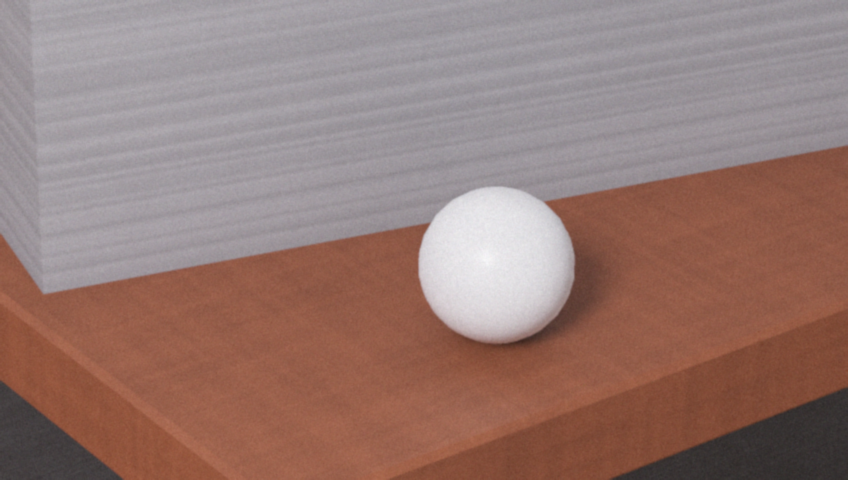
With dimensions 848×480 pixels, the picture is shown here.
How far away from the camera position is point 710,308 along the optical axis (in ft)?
2.995

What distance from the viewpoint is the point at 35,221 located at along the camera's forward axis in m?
0.910

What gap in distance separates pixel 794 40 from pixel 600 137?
2.69 inches

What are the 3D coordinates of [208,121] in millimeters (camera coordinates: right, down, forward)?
(-61, -33, 913)

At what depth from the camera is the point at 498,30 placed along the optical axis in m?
0.940

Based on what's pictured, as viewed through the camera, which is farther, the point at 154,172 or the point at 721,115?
the point at 721,115

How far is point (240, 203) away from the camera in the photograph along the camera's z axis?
3.049 ft

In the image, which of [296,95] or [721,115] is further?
[721,115]

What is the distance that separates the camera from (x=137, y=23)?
891 millimetres

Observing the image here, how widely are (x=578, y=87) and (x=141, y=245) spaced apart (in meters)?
0.140

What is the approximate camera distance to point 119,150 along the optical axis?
2.971 ft

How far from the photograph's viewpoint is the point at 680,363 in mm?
886

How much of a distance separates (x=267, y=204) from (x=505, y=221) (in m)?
0.092

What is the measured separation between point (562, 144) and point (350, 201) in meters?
0.069

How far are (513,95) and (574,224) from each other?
0.043 metres

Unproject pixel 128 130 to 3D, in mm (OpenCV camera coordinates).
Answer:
(-83, -31, 904)

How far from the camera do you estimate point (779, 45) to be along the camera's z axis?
38.70 inches

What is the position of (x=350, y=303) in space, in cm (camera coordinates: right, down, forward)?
(-2.1, 1.8, 91.3)

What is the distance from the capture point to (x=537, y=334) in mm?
898

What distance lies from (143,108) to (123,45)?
0.068 feet
